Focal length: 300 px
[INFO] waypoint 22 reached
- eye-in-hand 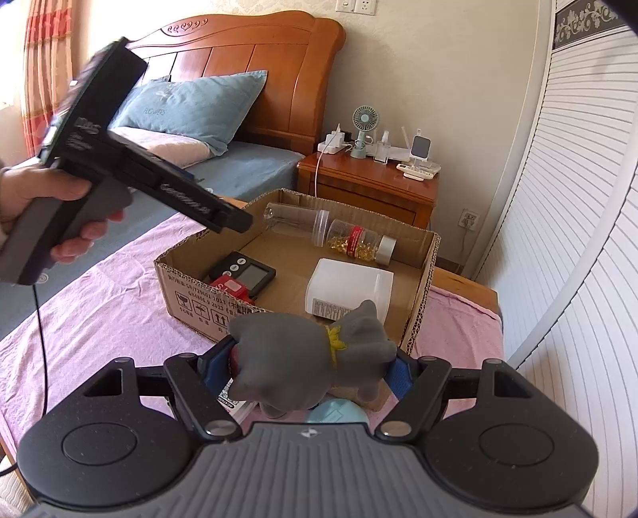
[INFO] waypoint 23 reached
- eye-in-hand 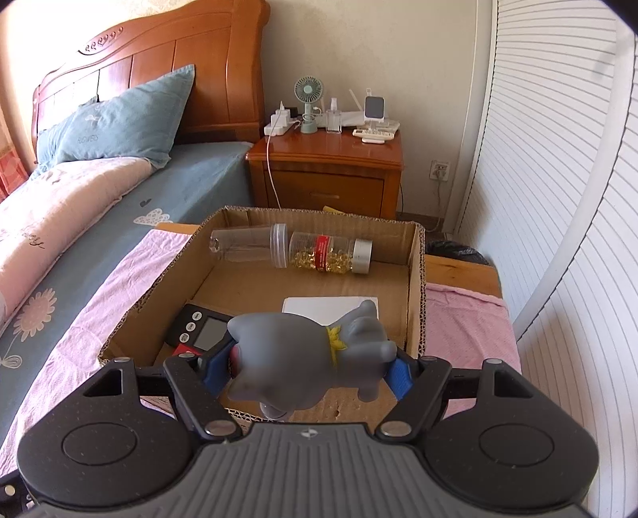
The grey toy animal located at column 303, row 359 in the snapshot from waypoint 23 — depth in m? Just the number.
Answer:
0.107
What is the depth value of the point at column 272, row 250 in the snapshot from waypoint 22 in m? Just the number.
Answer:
0.413
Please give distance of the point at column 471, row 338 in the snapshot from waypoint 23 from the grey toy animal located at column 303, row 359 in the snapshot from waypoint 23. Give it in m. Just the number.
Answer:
0.254
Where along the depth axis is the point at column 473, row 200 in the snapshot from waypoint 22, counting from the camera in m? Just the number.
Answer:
1.142
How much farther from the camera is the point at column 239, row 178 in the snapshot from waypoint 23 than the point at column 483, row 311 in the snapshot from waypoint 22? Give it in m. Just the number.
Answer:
0.518
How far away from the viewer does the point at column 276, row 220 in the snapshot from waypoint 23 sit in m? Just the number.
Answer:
0.362
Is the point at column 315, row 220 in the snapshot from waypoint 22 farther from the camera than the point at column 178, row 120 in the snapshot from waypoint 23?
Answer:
No.
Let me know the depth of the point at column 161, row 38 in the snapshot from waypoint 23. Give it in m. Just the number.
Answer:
0.816
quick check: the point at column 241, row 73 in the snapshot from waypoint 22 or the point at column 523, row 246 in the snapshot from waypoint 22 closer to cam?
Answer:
point at column 523, row 246 in the snapshot from waypoint 22
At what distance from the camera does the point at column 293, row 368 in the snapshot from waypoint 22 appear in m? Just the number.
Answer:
0.107
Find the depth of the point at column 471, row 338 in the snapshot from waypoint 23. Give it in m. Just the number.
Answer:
0.285
